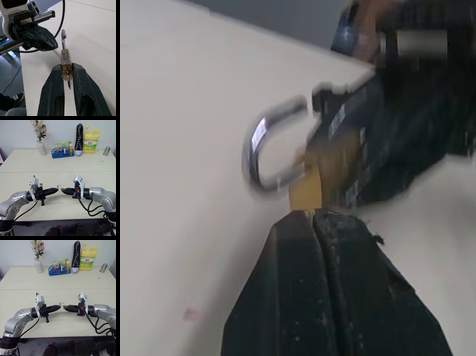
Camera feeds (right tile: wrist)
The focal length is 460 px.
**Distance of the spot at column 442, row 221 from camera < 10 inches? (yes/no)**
No

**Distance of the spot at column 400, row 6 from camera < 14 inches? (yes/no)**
Yes

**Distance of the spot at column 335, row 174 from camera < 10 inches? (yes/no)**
Yes

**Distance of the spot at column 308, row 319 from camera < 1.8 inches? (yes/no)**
No

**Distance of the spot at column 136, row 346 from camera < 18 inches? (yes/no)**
Yes

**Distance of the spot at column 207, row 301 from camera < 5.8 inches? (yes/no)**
No

